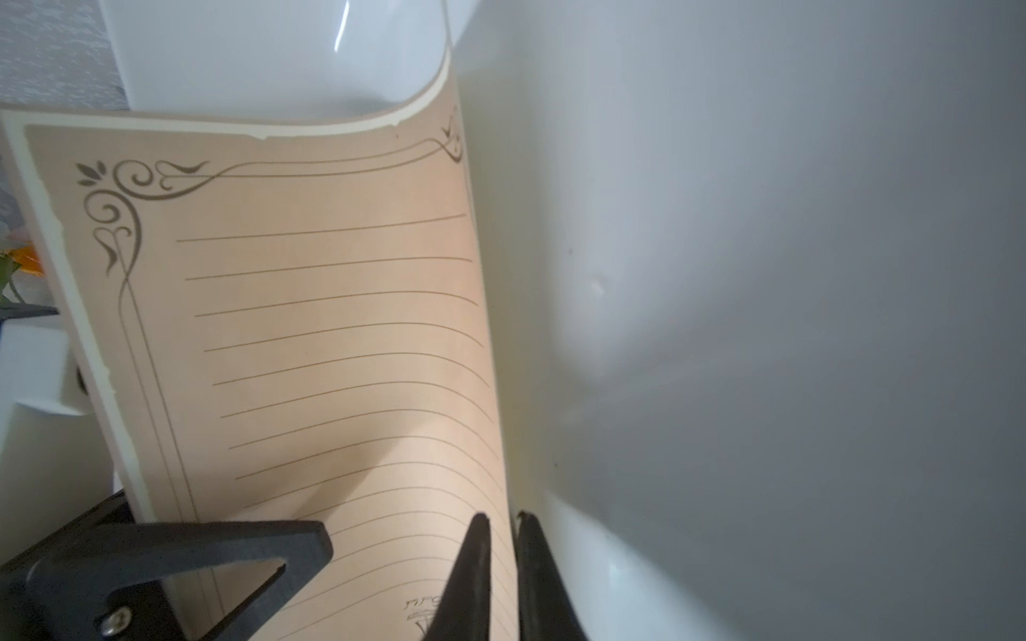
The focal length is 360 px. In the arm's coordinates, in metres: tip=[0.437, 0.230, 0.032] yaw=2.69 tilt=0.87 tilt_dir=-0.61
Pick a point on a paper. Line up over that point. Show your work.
Paper: at (261, 261)
Going straight down, the gripper lands at: (545, 497)
Offset right in the image: about -0.075 m
Offset up in the image: about 0.059 m
Image right, in the arm's axes = (cos(yaw), sin(yaw)) = (cos(2.69), sin(2.69)) = (-0.900, 0.436)
Image up, in the arm's axes = (-sin(yaw), cos(yaw)) = (-0.436, -0.900)
Move = offset right * image right + offset up * image up = -0.075 * (-0.900, 0.436) + 0.059 * (-0.436, -0.900) = (0.042, -0.086) m
New position = tip + move = (0.437, 0.230) + (0.042, -0.086) = (0.479, 0.144) m
Length of the move = sqrt(0.042^2 + (-0.086)^2) = 0.096 m
Lined up already (within 0.02 m)? 0.096 >= 0.02, so no
